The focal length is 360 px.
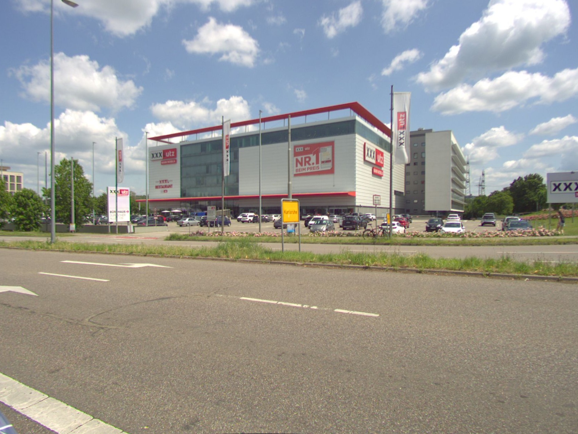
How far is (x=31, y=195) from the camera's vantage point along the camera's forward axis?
180 ft

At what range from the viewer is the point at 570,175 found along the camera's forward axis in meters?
53.4

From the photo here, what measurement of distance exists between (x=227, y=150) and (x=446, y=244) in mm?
21140

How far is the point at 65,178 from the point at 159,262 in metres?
46.0

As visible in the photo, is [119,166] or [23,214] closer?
[119,166]

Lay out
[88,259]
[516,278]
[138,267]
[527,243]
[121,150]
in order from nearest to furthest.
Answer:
[516,278]
[138,267]
[88,259]
[527,243]
[121,150]

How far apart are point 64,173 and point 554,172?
68.3 meters

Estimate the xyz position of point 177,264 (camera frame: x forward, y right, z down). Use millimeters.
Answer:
(10111, -3196, 1328)

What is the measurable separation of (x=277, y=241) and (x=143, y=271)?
16.3 metres

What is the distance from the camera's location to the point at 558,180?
5396 centimetres

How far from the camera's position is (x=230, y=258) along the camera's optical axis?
10.6 meters

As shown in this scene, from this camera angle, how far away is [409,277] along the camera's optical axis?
7603mm

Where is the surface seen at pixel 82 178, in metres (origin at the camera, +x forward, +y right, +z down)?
(48.55, -29.00, -5.27)

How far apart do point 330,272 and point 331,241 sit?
1540 centimetres

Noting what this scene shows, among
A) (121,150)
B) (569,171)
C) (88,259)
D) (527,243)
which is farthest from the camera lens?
(569,171)

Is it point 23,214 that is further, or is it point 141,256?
point 23,214

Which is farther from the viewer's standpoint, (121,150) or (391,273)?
(121,150)

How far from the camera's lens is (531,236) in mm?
23599

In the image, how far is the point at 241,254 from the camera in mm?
10764

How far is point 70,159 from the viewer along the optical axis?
44979 mm

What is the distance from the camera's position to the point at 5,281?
8.03 metres

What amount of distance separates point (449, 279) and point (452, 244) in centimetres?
1406

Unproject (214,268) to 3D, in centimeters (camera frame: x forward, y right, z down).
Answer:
(923, -195, 130)
